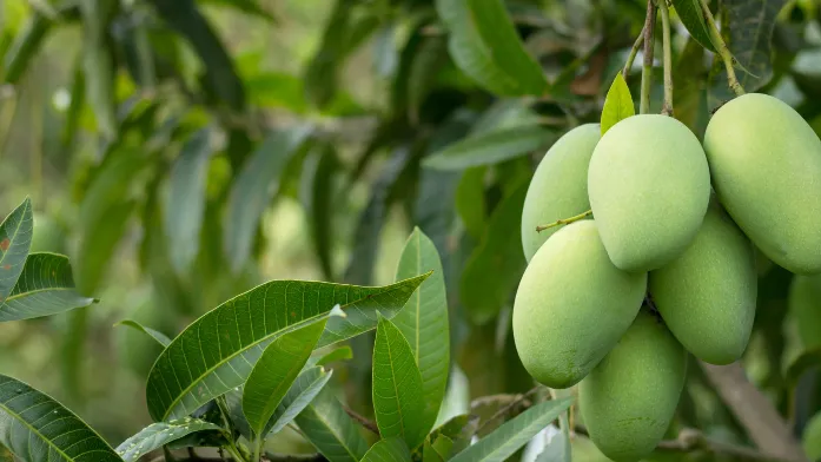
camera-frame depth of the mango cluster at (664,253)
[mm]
786 millimetres.
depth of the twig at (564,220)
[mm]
854 millimetres.
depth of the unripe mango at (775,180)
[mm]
810 millimetres.
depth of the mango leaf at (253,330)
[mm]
842 millimetres.
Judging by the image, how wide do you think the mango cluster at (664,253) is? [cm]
20.3 centimetres.
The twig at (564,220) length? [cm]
3.3 centimetres.
